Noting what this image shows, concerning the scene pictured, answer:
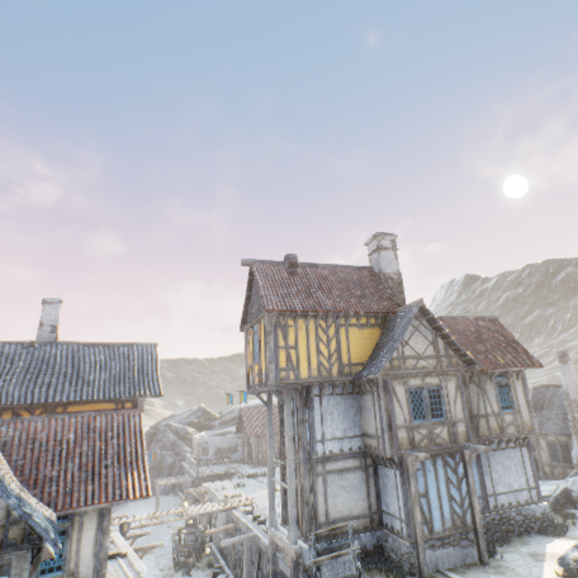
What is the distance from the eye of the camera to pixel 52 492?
14.9 metres

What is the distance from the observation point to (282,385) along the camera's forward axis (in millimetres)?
17799

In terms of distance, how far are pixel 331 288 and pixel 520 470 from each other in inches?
485

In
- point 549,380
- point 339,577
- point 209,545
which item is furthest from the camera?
point 549,380

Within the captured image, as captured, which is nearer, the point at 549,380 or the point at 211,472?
the point at 211,472

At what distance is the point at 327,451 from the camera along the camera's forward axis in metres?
17.5

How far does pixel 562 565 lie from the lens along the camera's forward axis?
1456cm

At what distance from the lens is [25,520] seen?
993 cm

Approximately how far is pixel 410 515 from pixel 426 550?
131 centimetres

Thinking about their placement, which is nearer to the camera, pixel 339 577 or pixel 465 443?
pixel 339 577

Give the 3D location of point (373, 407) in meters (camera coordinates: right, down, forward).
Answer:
(3.62, 4.97, 17.19)

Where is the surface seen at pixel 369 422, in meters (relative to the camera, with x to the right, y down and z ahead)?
(3.52, 5.70, 17.52)

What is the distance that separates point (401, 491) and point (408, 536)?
148 cm

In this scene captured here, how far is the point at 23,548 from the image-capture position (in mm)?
10356

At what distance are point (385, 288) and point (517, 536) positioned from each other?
484 inches

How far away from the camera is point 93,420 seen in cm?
1758

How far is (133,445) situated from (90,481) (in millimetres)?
1953

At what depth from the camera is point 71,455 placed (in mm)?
16160

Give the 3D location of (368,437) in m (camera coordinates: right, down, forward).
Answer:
(3.48, 6.36, 17.63)

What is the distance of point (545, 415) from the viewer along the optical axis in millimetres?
27868

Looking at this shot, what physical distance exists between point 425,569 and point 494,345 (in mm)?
10779

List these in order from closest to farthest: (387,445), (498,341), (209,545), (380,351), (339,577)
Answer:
(339,577), (387,445), (380,351), (498,341), (209,545)

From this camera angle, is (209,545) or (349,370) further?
(209,545)
